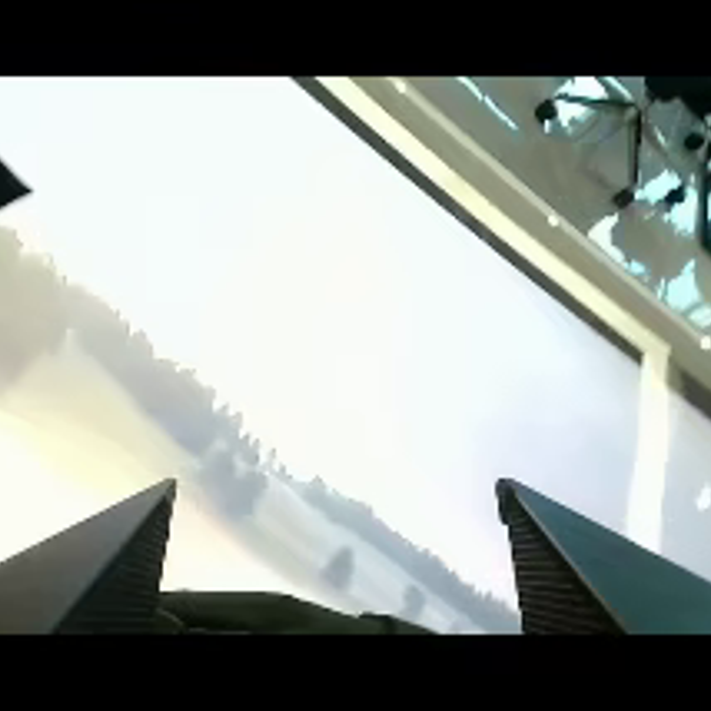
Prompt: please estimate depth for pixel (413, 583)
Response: Roughly 467 millimetres.

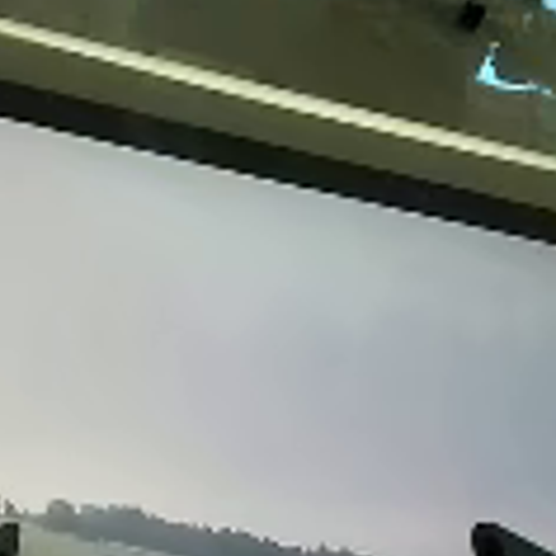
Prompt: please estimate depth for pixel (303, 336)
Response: Roughly 719 millimetres.

